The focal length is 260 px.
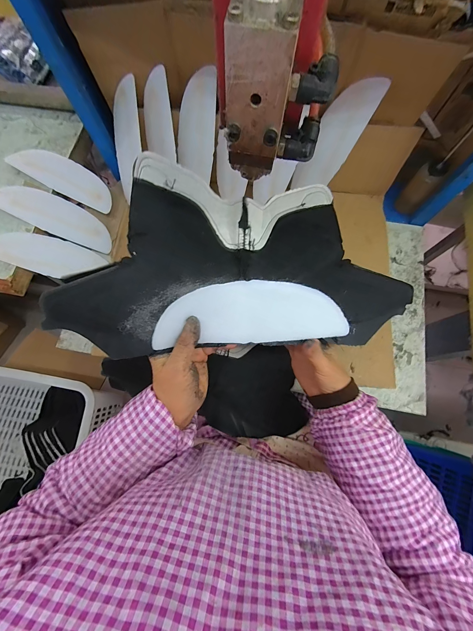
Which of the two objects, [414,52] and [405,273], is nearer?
[414,52]

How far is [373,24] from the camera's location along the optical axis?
321 mm

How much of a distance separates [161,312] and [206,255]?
0.082 metres

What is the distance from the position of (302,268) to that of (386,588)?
282 millimetres

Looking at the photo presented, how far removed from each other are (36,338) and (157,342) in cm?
75.4

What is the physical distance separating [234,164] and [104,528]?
0.970 feet

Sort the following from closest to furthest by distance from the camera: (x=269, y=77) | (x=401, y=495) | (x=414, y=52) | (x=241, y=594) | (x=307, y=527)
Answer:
(x=269, y=77) → (x=241, y=594) → (x=307, y=527) → (x=401, y=495) → (x=414, y=52)

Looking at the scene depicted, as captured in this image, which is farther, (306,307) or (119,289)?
(306,307)

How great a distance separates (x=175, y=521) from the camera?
0.686 ft

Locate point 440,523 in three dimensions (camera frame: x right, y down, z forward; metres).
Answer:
(0.217, 0.222, 0.276)

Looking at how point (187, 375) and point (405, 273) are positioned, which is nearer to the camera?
point (187, 375)

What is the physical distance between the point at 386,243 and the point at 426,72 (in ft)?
0.822

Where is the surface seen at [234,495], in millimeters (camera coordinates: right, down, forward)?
(-2, 168, 241)

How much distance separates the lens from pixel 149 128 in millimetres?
465

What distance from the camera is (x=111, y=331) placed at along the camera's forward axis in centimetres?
26.3

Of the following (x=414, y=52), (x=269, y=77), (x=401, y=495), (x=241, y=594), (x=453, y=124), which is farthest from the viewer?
(x=453, y=124)

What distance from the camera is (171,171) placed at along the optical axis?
10.85 inches

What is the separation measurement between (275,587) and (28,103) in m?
0.905

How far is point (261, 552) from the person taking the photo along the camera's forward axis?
197 mm

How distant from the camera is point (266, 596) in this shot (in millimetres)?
169

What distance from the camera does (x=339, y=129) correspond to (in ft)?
1.378

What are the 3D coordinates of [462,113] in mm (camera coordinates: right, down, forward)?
(366, -325, 417)

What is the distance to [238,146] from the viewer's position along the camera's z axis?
17.3cm
